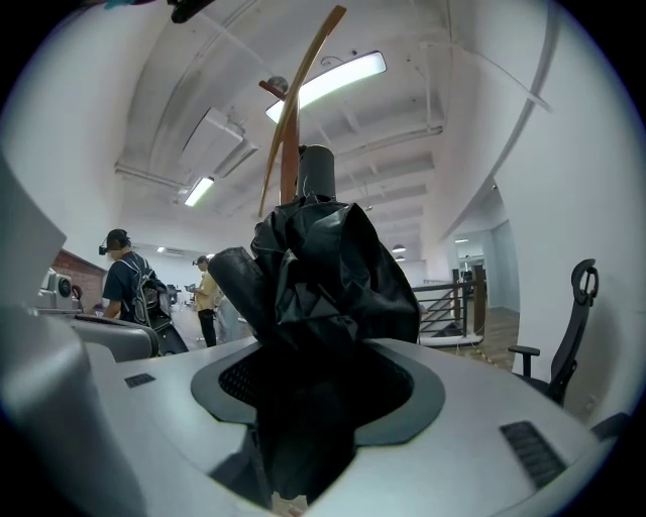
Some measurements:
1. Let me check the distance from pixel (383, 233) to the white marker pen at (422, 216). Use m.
Can't see any white marker pen.
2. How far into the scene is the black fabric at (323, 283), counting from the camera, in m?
0.09 meters.
